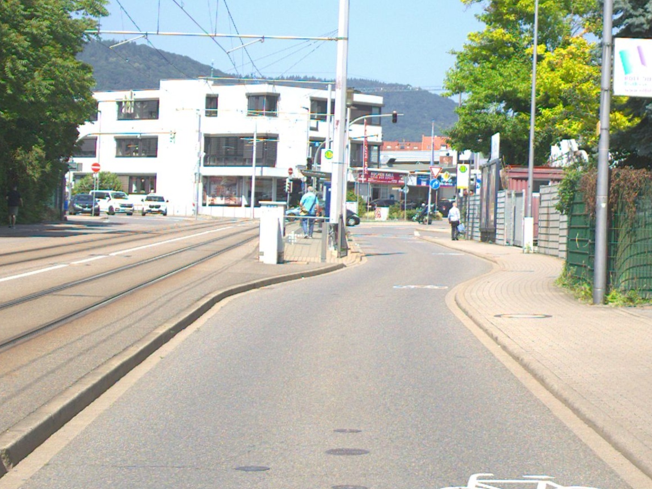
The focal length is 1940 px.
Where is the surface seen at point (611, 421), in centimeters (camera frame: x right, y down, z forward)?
(194, 120, 1319)

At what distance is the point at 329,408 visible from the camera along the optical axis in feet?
47.0

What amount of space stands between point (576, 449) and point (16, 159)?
6654 centimetres

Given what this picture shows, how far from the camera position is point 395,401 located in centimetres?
1486

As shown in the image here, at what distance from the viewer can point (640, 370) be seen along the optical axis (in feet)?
56.4

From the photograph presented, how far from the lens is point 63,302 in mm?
24852

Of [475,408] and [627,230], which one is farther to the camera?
[627,230]

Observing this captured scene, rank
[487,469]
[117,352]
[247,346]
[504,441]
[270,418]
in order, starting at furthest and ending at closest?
[247,346], [117,352], [270,418], [504,441], [487,469]

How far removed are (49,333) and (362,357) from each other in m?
3.13

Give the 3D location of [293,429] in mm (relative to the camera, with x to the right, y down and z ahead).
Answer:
(-222, 1226, 13018)

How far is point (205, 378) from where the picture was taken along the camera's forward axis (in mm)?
16718

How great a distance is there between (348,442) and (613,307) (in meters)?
15.1

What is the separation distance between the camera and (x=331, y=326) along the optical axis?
77.7ft

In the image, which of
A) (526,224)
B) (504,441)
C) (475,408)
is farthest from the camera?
(526,224)

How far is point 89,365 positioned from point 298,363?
2.70 meters

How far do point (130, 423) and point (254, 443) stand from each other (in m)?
1.28

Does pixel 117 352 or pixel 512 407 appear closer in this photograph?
pixel 512 407

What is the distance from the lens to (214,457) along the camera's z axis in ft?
38.1

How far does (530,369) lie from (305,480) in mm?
7408

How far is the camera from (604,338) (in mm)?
20968

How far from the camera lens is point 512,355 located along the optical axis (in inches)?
768

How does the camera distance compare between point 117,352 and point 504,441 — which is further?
point 117,352

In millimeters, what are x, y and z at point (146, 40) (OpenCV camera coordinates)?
(-4922, -5540, 53225)
